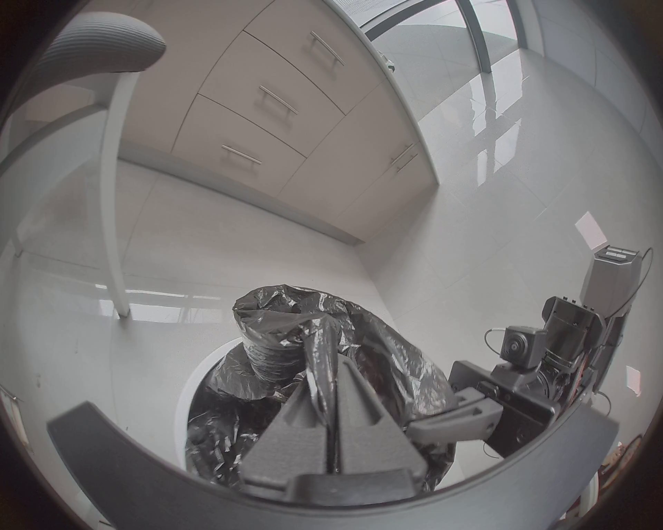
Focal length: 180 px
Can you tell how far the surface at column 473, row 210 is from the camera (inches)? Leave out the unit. 33.6
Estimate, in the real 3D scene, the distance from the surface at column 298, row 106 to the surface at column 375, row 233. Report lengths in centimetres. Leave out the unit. 96.7
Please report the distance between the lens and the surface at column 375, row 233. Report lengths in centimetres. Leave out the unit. 127.6
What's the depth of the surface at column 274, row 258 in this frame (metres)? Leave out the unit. 0.683
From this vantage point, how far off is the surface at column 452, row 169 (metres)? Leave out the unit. 0.948
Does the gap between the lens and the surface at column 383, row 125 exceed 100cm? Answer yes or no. no
